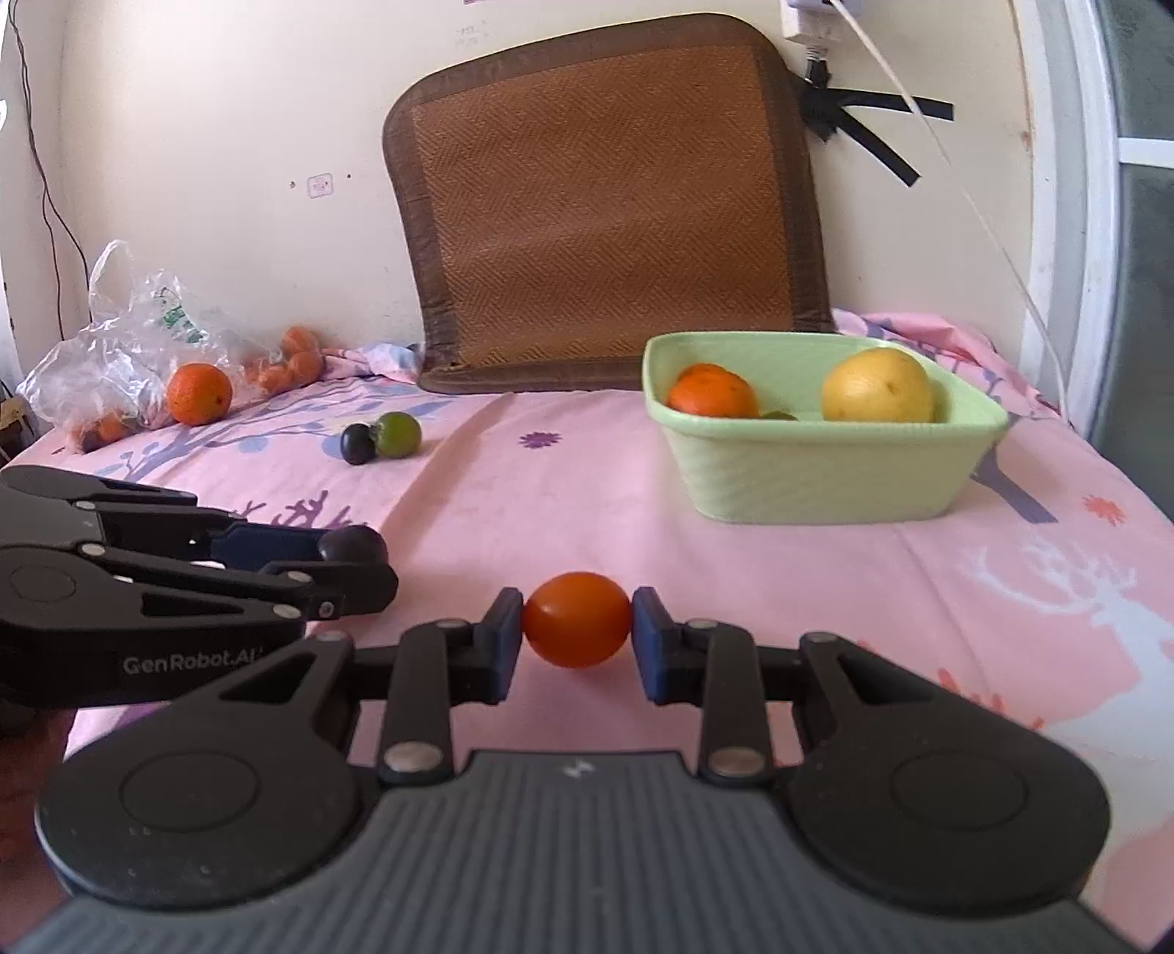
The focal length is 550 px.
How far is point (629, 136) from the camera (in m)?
0.410
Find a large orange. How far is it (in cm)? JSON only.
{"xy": [199, 393], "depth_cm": 42.2}
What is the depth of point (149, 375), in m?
0.451
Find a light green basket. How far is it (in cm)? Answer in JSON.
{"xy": [830, 478], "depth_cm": 20.4}
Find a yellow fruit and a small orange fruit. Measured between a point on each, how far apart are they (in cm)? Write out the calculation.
Yellow fruit: at (877, 386), depth ~ 23.4 cm
Small orange fruit: at (578, 618), depth ~ 12.9 cm
Gap in the image plane ~ 16.5 cm
Depth gap = 23.4 - 12.9 = 10.5 cm
Straight-line distance = sqrt(gap in the image plane**2 + depth gap**2) = sqrt(16.5**2 + 10.5**2) = 19.6 cm
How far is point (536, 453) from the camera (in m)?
0.314
